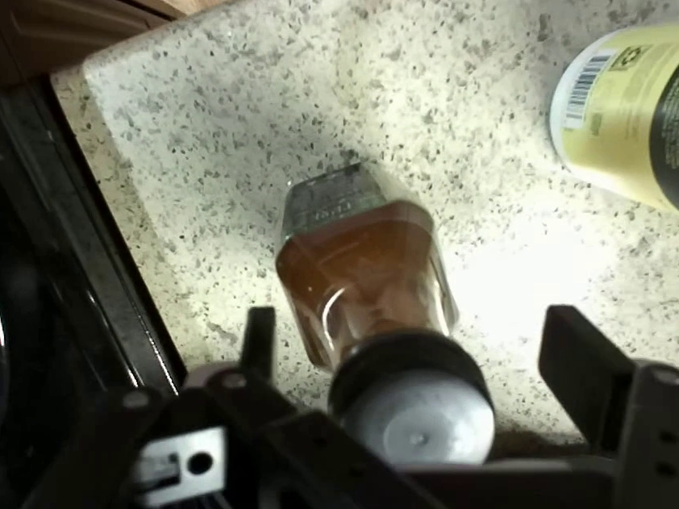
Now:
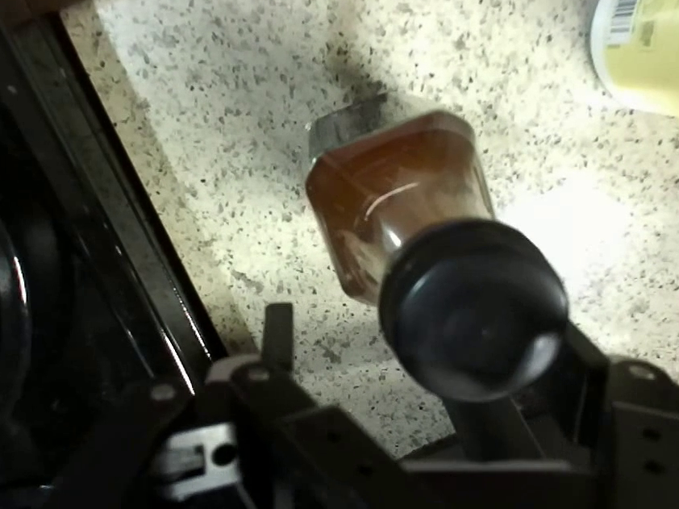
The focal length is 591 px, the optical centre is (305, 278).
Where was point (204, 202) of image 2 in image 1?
[182, 257]
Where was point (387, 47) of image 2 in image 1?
[359, 119]
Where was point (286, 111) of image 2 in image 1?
[263, 175]
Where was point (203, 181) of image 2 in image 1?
[182, 238]
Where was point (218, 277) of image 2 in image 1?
[194, 328]
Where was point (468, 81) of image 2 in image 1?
[435, 153]
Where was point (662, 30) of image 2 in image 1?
[608, 123]
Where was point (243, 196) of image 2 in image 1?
[219, 252]
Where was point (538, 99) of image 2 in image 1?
[501, 171]
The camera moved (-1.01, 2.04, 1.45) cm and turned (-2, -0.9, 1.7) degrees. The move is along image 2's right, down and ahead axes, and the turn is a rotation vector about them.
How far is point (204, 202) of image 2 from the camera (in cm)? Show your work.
Match in image 1: (182, 257)
Lens distortion: small
With the camera's turn undone = (182, 257) rotated by (2, 0.9, -1.7) degrees = (191, 240)
Disparity in y = 240 - 202 = 38 px
Pixels from centre = 240 - 278 = -38 px
Depth = (focal length * move down - pixels from centre * move ahead) / disparity = (591 * 2.04 - (-38) * 1.45) / 38 = (1205.64 - (-55.1)) / 38 = 1260.74 / 38 = 33.2 cm
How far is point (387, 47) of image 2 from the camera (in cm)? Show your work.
Match in image 1: (359, 119)
Lens distortion: small
With the camera's turn undone = (359, 119) rotated by (2, 0.9, -1.7) degrees = (364, 95)
Disparity in y = 95 - 47 = 48 px
Pixels from centre = 95 - 278 = -183 px
Depth = (focal length * move down - pixels from centre * move ahead) / disparity = (591 * 2.04 - (-183) * 1.45) / 48 = (1205.64 - (-265.35)) / 48 = 1470.99 / 48 = 30.6 cm
